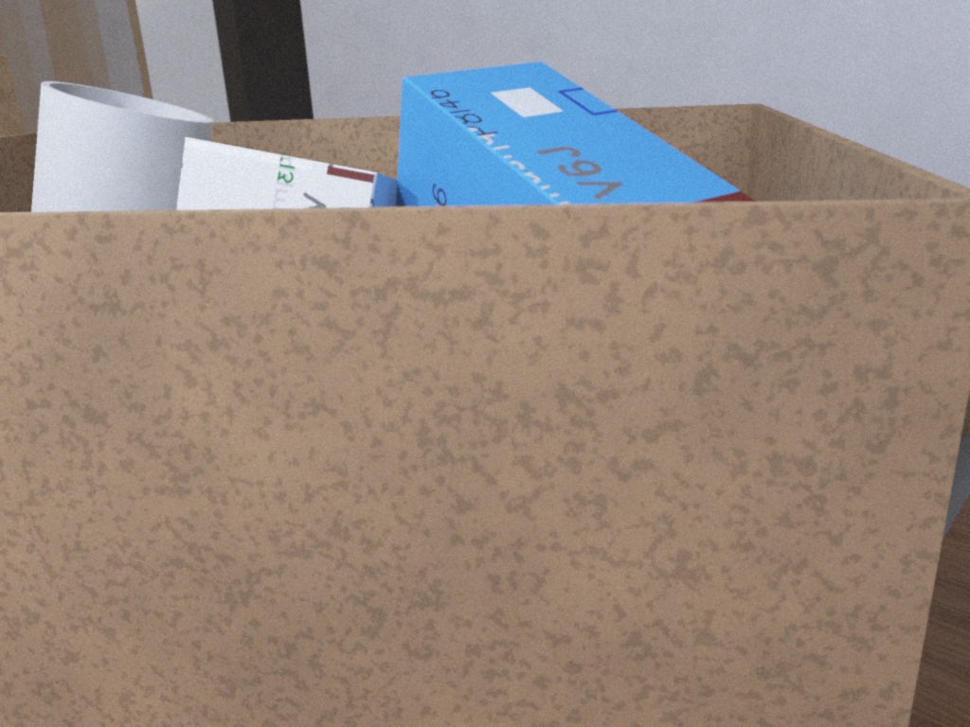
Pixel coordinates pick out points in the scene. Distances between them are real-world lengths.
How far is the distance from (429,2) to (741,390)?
4.084 ft

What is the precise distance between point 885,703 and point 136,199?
328mm

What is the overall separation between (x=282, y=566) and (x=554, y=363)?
87mm

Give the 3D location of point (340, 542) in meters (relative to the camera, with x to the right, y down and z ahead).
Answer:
(-0.034, 0.043, 0.192)

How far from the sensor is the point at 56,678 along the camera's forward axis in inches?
8.88

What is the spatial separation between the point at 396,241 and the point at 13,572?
0.143 meters

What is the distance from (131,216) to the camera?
17.1 centimetres

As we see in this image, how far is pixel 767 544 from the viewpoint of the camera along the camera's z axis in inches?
6.80

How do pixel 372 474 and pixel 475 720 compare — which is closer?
pixel 372 474

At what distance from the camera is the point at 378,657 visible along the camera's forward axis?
0.203 meters

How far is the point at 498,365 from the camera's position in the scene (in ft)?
0.553

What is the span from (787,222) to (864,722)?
118 millimetres

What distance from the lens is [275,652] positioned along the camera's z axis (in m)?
0.208

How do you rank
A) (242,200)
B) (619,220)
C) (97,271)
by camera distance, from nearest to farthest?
(619,220) < (97,271) < (242,200)

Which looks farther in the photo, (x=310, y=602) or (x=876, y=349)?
(x=310, y=602)

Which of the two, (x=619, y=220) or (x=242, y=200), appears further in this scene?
(x=242, y=200)

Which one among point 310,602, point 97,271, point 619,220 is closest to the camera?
point 619,220

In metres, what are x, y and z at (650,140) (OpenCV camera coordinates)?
(0.057, -0.077, 0.279)

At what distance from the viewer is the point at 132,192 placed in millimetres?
346

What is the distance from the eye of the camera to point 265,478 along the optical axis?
189 millimetres

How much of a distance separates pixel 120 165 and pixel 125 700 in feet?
0.720

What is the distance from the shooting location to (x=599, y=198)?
0.243 meters

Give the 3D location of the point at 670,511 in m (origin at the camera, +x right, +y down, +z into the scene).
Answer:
(0.040, 0.032, 0.174)
